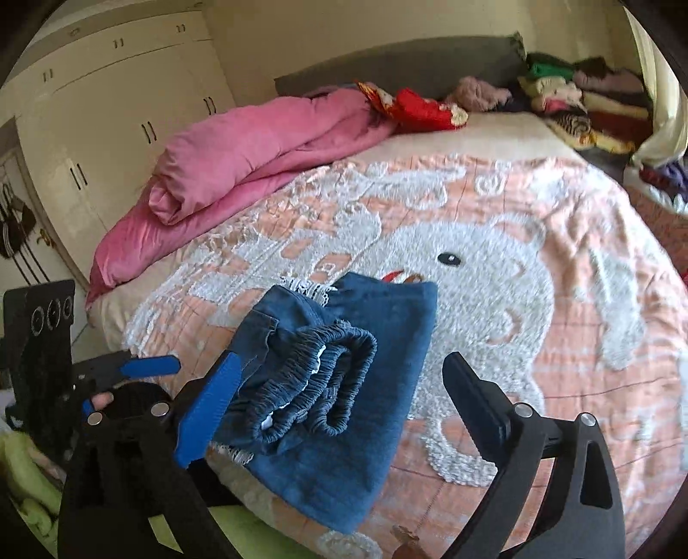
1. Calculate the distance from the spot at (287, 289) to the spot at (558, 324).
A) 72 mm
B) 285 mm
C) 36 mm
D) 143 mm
B)
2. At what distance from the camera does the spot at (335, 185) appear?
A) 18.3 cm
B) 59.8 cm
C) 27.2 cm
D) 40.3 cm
B)
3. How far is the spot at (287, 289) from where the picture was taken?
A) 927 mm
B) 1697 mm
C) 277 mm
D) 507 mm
C)
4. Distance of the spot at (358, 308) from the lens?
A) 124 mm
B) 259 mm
B)
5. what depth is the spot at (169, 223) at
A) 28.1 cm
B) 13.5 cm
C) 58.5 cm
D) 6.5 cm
C)
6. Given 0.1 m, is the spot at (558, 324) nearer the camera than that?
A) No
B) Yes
A)
